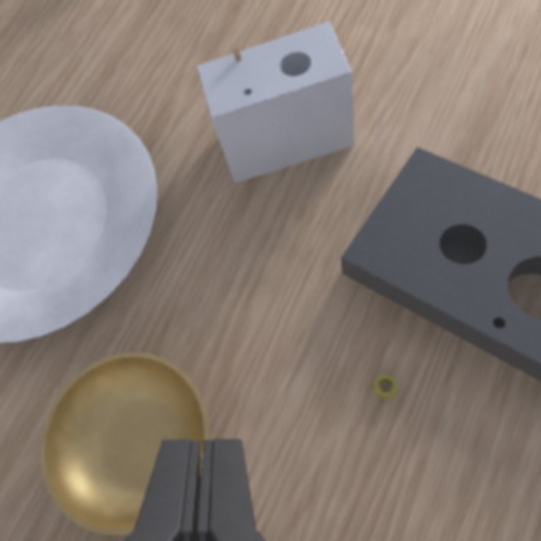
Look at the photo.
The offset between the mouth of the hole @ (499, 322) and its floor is 12 mm.
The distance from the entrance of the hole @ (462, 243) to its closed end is 22 mm.
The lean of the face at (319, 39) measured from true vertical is 90°.
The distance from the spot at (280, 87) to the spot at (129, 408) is 223 mm.
